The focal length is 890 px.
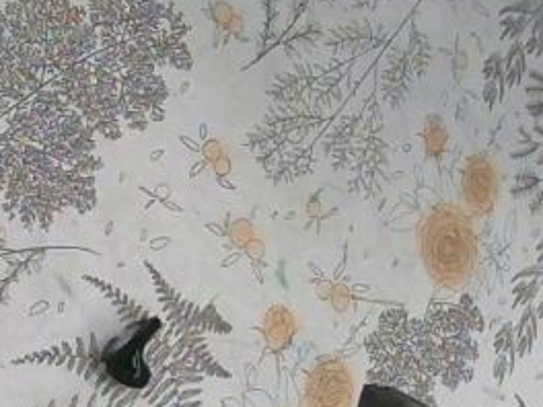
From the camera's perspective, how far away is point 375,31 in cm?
44.9

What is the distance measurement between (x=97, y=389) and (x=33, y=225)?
0.067m

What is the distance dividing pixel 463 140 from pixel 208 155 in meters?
0.160

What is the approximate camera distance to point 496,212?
0.489 m

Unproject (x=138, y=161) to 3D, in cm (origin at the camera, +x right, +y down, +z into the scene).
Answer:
(-5.4, -1.7, 35.3)

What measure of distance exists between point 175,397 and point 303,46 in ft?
0.562

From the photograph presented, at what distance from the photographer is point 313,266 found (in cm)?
40.3

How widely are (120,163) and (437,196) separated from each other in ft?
0.592

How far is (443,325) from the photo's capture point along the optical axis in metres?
0.451

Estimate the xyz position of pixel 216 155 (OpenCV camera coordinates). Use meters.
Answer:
(-0.024, -0.020, 0.378)

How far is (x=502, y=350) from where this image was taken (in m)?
0.477

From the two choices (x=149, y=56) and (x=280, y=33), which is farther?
(x=280, y=33)

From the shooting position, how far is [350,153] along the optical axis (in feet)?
1.403

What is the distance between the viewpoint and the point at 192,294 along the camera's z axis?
0.360m

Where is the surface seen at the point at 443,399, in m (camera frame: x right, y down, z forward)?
(0.081, 0.096, 0.444)

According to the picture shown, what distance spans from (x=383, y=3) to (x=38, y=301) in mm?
236

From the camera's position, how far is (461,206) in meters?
0.472

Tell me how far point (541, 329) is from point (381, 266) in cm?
12.0

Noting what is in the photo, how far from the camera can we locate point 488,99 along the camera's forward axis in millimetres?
496
